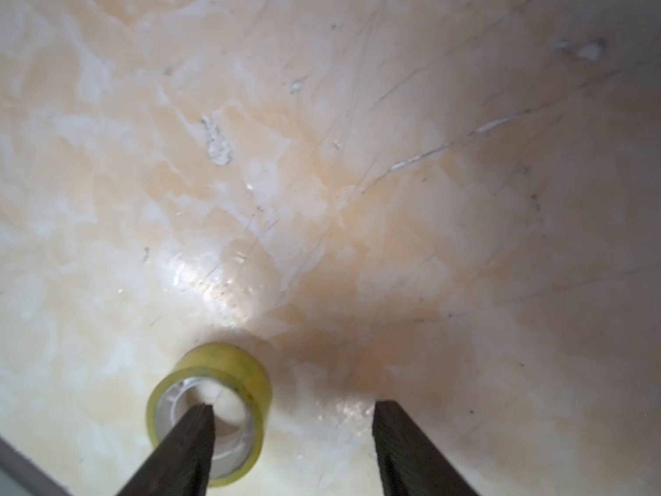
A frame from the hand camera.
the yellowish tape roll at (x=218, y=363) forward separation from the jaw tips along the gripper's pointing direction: 0.6 inches
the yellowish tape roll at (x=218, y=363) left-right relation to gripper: Left
